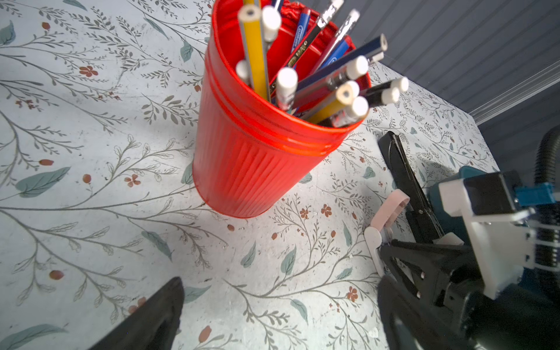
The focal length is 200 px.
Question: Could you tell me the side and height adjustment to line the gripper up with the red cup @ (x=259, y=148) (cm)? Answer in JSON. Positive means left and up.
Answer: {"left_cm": 1.0, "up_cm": 5.2}

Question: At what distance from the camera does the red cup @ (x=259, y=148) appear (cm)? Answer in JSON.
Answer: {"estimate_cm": 10.4}

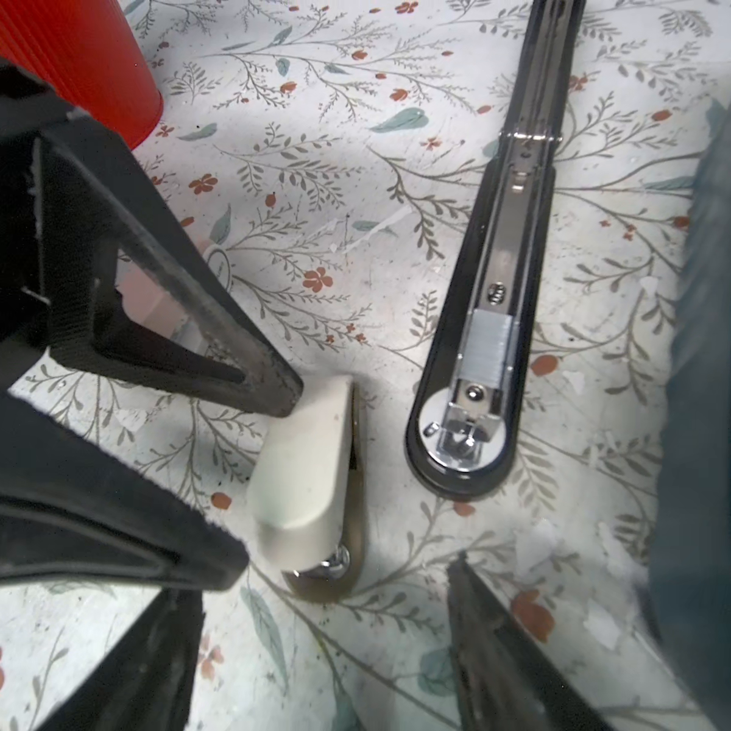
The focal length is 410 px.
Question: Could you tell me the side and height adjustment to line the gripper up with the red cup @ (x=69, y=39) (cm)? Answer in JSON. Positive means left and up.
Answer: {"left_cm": 13.8, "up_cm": 13.2}

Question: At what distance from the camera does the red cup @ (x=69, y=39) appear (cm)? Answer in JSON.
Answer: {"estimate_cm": 22.5}

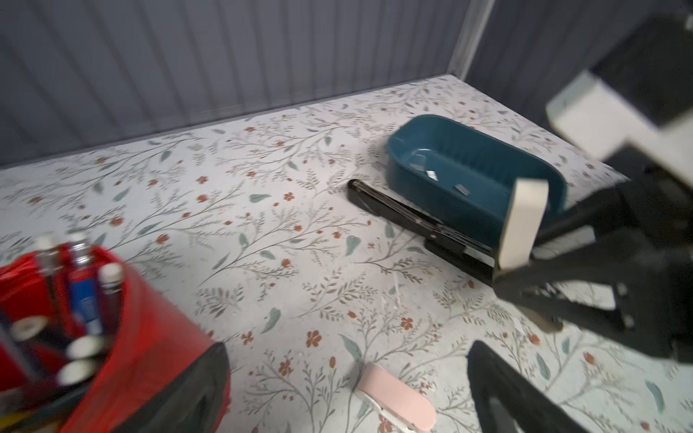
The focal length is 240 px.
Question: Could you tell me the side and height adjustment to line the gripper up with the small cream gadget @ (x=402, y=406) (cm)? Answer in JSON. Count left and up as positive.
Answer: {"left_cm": -4.7, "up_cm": -13.0}

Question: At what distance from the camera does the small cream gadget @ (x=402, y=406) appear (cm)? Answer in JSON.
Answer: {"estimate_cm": 19.8}

